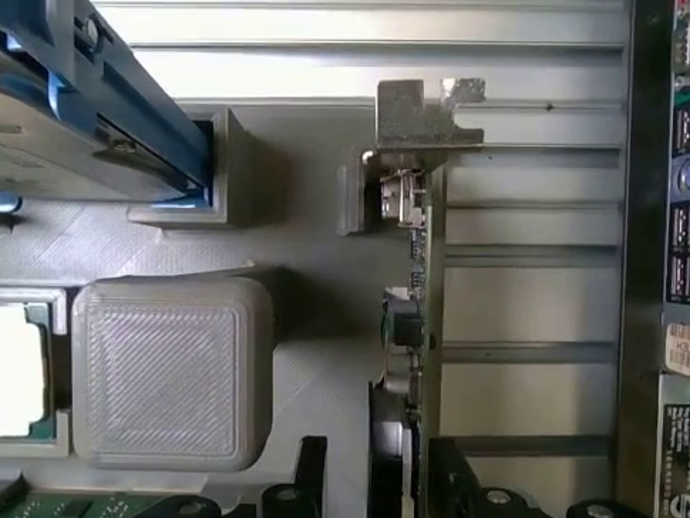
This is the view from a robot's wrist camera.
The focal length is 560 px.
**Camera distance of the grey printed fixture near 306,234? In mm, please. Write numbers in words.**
Two hundred twenty-one millimetres

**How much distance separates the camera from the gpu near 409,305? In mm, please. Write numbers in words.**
One hundred fifty-six millimetres

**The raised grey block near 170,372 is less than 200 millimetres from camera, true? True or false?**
True

